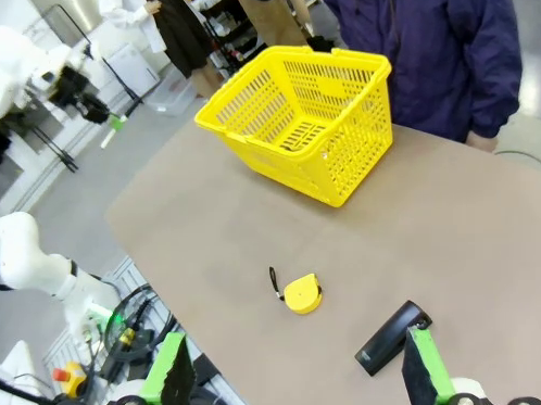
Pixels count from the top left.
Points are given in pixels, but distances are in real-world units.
Q: distance between the spot at 415,89 and the spot at 36,169? Round it. Spell it out.
Four hundred six centimetres
Can you tell how far the spot at 539,194 is from the camera? Round it. Spell it out.
Fifty-four centimetres
How far off is the spot at 137,140 from whoever took this picture? Round it. Spell it out.
Three hundred thirty-nine centimetres
How far away from the viewer does the spot at 92,244 sit? Round it. Spell it out.
Two hundred seventy-four centimetres
What's the distance to the spot at 36,169 from the camera position? Round it. Spell it out.
Three hundred sixty-nine centimetres
Tell me the distance between the camera and the spot at 415,89. Round it. Spell it out.
Seventy-one centimetres
Report the depth value at the spot at 272,304. Round it. Spell it out.
Seventy-three centimetres
Let me know the depth of the spot at 9,328. Round it. Spell it out.
Two hundred seventy-two centimetres
